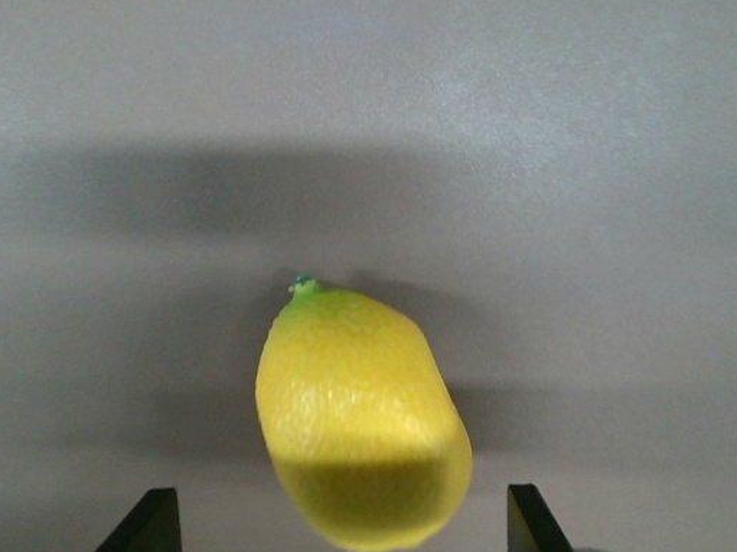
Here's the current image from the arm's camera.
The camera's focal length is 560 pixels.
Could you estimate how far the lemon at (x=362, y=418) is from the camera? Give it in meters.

about 0.157 m

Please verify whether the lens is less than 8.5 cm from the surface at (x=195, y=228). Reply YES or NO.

NO

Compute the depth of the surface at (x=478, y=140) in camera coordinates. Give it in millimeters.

about 188 mm

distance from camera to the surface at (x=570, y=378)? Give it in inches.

about 8.0 in

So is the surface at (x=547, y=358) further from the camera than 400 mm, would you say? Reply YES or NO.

NO

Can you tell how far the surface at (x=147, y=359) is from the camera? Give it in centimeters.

about 21.1 cm

